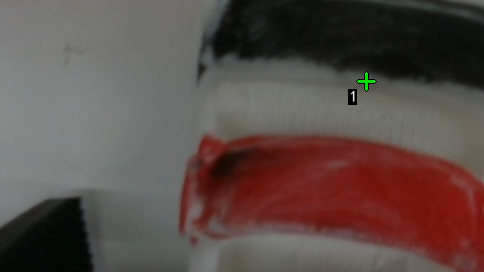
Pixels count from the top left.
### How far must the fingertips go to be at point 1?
44mm

